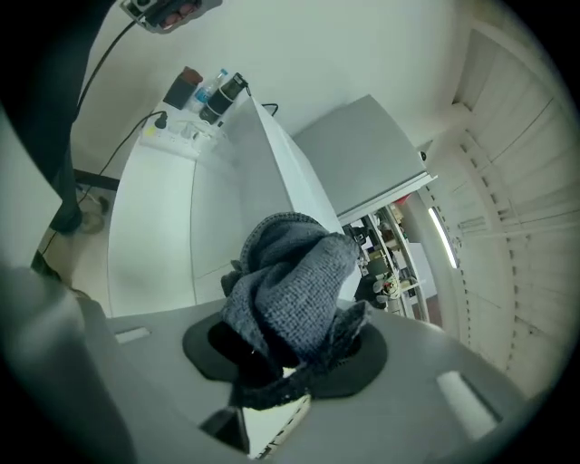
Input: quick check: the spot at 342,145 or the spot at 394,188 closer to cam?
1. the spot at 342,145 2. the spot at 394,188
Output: 2.
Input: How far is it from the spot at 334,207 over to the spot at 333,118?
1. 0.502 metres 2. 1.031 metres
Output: 1.
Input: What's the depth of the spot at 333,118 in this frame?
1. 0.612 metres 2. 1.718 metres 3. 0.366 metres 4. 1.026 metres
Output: 1.
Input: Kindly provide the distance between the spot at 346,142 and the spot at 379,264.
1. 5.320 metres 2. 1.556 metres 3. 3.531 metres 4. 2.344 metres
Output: 4.
